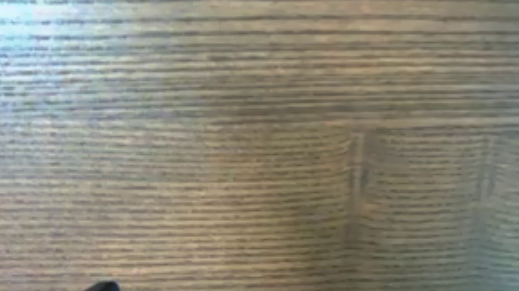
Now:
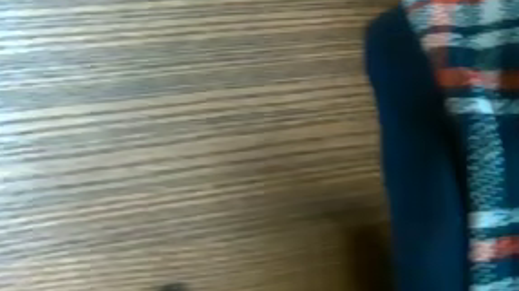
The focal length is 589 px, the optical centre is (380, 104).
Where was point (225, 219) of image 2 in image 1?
[220, 99]
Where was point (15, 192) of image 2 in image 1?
out of view
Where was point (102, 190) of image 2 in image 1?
[81, 47]
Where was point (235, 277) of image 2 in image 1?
[229, 167]
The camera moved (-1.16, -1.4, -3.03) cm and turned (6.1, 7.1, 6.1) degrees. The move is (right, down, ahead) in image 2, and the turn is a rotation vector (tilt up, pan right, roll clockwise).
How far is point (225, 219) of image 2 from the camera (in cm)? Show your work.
Same point in image 1: (220, 99)
Lens distortion: small
Corrected for the turn = (220, 99) rotated by (-6.1, -7.1, -6.1) degrees = (141, 185)
Disparity in x = 141 - 225 = -84 px
Pixels from centre = 141 - 380 = -239 px
Depth = (focal length · move right - pixels from centre · move ahead) / disparity = (589 · (-1.16) - (-239) · (-3.03)) / (-84) = (-683.24 - 724.17) / (-84) = -1407.41 / (-84) = 16.8 cm
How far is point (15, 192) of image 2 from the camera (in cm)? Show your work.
Same point in image 1: out of view, so can't triangulate
Depth ≈ 15.1 cm
